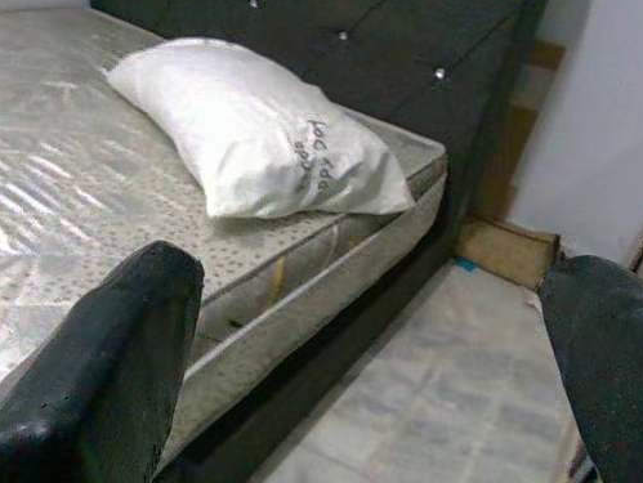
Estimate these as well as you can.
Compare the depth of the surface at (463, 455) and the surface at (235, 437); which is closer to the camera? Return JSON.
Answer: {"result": "surface at (235, 437)"}
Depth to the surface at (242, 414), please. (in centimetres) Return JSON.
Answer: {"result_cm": 81.4}
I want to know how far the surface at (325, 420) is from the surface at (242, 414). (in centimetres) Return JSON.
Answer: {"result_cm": 27.5}
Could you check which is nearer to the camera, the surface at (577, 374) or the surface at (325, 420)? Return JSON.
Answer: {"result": "surface at (577, 374)"}
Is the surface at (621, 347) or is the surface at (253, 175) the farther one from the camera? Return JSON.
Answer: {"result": "surface at (253, 175)"}
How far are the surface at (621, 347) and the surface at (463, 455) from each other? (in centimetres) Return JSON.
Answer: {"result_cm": 106.2}
